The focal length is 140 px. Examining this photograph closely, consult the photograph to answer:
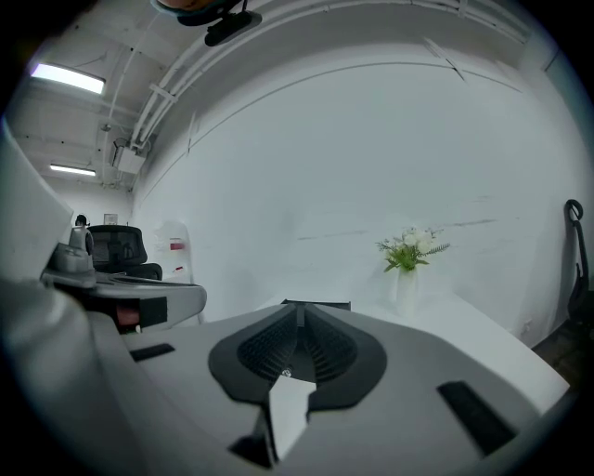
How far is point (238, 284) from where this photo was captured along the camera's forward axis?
816 millimetres

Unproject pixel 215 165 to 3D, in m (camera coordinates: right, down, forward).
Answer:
(-0.637, -0.549, 0.910)

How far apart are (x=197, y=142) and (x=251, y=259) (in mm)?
1329

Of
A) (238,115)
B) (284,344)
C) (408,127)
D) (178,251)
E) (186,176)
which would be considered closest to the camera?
(284,344)

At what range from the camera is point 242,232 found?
79.6 cm

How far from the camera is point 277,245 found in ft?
2.333

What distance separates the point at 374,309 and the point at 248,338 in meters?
0.579

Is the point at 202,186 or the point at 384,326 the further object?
the point at 202,186

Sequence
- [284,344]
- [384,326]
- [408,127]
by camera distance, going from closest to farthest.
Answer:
[384,326], [284,344], [408,127]

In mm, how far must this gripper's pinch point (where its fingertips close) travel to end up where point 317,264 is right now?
542

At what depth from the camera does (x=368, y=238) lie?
1.826ft

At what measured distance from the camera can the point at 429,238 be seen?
327 millimetres

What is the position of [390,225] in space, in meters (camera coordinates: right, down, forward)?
(0.377, -0.053, 0.524)

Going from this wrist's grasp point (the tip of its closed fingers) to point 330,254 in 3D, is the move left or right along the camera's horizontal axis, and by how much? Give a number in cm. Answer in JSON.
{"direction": "right", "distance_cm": 14.7}

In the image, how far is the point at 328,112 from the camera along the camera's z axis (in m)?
0.605

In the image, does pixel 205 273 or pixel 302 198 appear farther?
pixel 205 273

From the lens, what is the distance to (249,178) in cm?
78.2

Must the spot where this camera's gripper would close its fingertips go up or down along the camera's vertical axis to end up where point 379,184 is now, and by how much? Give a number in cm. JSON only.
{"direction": "up", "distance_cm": 28.3}

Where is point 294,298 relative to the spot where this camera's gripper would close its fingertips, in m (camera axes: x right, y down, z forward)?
(-0.017, 0.256, 0.574)

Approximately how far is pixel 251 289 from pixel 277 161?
0.749 m

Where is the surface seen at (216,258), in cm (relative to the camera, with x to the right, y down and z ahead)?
(-57.5, 14.4, 89.0)

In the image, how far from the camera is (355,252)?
1.896 feet

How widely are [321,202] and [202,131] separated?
1.438 meters

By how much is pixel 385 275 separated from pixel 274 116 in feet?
3.564

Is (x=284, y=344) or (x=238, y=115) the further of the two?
(x=238, y=115)

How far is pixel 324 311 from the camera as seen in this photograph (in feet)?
0.301

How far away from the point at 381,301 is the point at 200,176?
4.948ft
